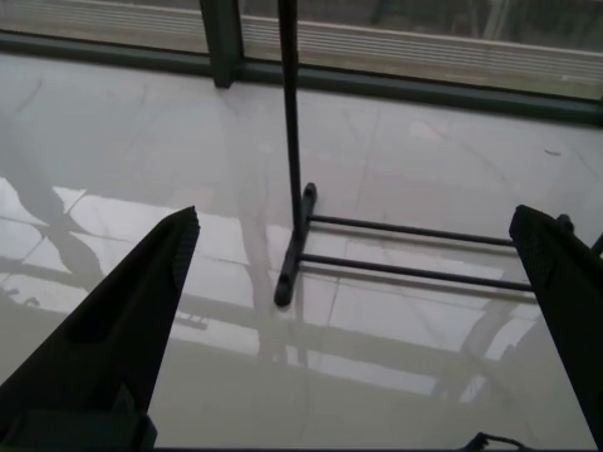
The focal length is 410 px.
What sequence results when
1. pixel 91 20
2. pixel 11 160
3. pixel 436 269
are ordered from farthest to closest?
1. pixel 91 20
2. pixel 11 160
3. pixel 436 269

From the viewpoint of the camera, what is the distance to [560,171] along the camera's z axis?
4.204 feet

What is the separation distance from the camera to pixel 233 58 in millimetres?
1606

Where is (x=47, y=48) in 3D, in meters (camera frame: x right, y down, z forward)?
(-1.082, -0.759, 1.780)

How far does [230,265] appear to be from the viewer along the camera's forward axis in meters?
1.037

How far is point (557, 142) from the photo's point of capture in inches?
54.49

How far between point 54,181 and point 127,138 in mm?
267

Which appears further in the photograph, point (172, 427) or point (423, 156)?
point (423, 156)

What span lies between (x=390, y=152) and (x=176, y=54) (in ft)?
3.299

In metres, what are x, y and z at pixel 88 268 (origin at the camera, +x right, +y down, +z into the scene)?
(-0.526, 0.105, 1.033)

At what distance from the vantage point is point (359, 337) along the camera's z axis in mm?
900

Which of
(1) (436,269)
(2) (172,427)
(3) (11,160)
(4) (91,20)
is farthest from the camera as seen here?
(4) (91,20)

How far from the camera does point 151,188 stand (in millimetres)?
1230

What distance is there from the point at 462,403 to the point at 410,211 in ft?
1.785

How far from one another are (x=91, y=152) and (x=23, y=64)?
77.6 cm

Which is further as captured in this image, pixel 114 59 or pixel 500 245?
pixel 114 59

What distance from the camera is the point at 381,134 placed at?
1419 millimetres

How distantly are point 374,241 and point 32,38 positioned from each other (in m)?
1.761

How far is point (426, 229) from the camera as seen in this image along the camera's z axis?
112.5 cm

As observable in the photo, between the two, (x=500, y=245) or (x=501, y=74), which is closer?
(x=500, y=245)

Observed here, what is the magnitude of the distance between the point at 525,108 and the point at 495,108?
0.344 feet

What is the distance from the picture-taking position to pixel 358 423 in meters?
0.773

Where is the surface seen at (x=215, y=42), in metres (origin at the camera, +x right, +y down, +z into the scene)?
(-0.315, -0.680, 1.524)
